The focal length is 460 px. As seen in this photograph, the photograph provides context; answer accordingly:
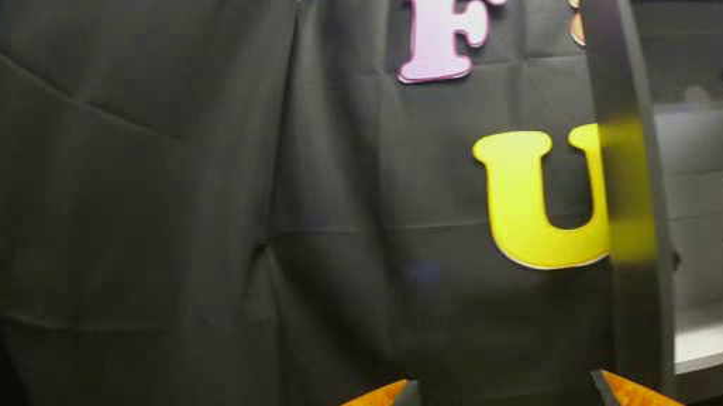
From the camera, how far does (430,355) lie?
0.917 metres

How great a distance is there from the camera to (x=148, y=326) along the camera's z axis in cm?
81.2

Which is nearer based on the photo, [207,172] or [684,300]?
[684,300]

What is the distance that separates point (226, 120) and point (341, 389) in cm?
78.5

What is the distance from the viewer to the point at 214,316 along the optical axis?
0.975 m

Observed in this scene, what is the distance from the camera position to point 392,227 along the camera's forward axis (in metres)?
1.000

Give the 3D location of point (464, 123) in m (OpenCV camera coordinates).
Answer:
(0.229, -0.205, 0.978)

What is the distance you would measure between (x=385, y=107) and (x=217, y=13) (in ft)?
1.793

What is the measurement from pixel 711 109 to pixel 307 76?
39.61 inches

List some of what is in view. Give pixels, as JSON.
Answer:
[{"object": "dark cabinet", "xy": [620, 144]}]

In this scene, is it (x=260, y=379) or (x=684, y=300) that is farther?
(x=260, y=379)

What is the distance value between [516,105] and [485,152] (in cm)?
15.3

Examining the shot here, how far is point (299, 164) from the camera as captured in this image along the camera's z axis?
115.6 cm

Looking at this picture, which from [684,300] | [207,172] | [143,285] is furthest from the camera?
[207,172]

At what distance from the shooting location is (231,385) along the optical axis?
957mm

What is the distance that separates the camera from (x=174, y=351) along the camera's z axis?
2.788 ft

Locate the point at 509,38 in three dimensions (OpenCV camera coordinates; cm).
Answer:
(34.6, -46.0, 98.6)

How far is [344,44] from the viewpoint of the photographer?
1.194 m
